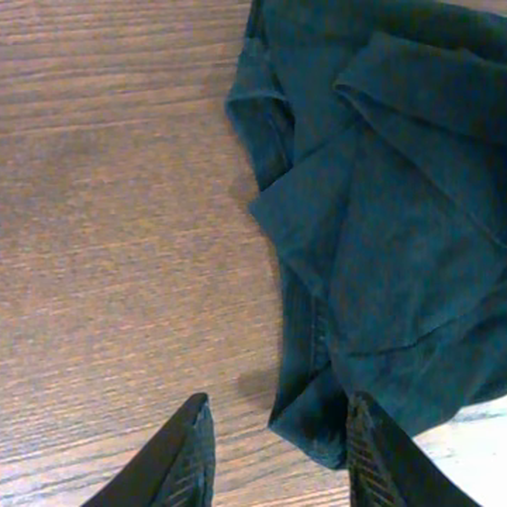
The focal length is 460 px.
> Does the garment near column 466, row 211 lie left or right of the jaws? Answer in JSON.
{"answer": "right"}
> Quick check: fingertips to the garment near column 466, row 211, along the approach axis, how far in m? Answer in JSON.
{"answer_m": 0.12}
